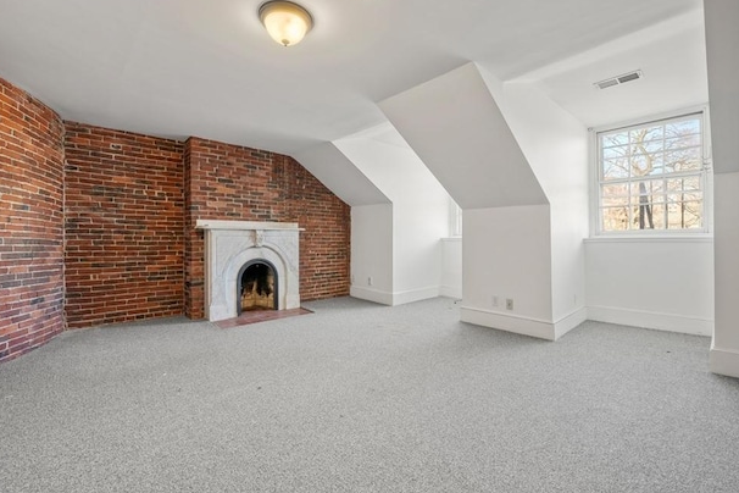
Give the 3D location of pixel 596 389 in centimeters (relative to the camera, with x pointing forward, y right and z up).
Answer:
(235, 158, -99)

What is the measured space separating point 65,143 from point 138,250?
1399 millimetres

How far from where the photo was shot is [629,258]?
4.00 m

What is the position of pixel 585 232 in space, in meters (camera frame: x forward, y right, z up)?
(4.34, 2.79, 0.18)

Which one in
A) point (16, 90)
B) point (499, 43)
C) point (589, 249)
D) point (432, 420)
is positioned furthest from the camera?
point (589, 249)

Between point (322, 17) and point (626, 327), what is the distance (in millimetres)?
4388

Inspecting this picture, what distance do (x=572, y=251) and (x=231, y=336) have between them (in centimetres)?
399

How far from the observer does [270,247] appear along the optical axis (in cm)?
492

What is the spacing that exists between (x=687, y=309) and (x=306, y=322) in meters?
4.27

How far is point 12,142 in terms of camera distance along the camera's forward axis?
9.83 feet

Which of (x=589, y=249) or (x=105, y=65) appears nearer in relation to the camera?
(x=105, y=65)

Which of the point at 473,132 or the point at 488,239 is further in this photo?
the point at 488,239

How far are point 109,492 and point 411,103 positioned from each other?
3.29m

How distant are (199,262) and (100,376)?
202 cm

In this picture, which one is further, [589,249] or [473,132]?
[589,249]

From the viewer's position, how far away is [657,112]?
385cm

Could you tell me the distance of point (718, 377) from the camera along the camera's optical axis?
2.52 m

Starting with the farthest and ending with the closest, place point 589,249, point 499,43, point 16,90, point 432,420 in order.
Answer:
point 589,249
point 16,90
point 499,43
point 432,420

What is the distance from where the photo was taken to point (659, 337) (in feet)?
11.5

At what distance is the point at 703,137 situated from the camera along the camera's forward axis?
12.0 feet

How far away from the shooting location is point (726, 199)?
2.55 metres

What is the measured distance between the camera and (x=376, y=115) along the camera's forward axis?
12.2 feet

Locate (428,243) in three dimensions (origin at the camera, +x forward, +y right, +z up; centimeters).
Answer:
(588, 103, 6)
